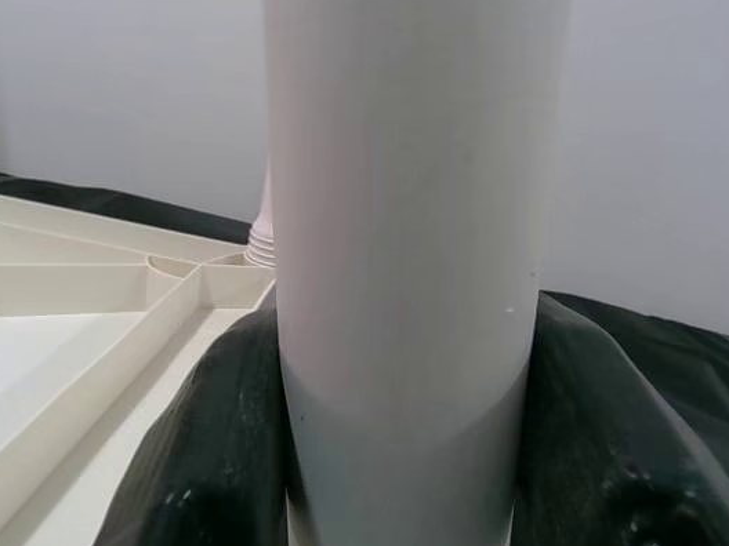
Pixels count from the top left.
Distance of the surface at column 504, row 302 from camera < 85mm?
yes
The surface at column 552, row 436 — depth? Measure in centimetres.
I'd estimate 6.6cm.
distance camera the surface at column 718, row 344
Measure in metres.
0.513m from the camera.
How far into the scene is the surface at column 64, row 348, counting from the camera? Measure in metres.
Roughly 0.299m from the viewpoint.
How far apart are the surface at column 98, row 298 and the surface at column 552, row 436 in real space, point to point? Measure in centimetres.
Roughly 34.0cm in a straight line.
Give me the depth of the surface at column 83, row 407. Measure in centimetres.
23.2cm, roughly.
